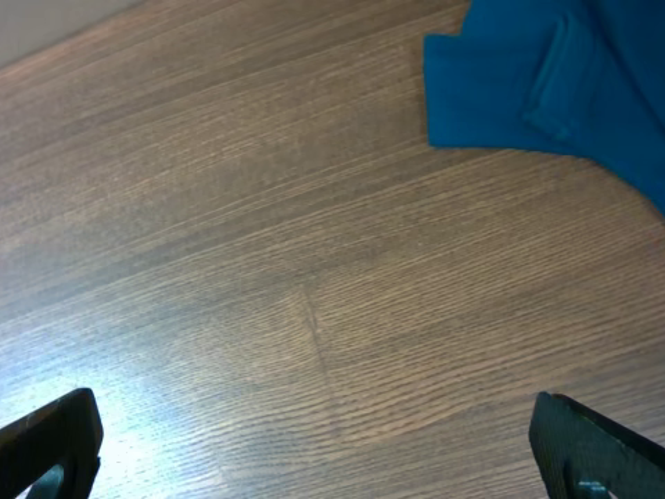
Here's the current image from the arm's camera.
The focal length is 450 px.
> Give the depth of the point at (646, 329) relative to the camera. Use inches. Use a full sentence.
In this image, the depth of the point at (646, 329) is roughly 9.5 in.
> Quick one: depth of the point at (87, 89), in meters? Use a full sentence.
Seen from the camera, the point at (87, 89) lies at a depth of 0.359 m.
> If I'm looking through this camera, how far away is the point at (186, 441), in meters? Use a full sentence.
From the viewpoint of this photo, the point at (186, 441) is 0.268 m away.
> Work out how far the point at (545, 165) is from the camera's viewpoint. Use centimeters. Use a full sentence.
The point at (545, 165) lies at roughly 27.7 cm from the camera.
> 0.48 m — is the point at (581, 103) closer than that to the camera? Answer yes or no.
Yes.
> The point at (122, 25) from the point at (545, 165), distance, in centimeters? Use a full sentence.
The direct distance between the point at (122, 25) and the point at (545, 165) works out to 34.9 cm.
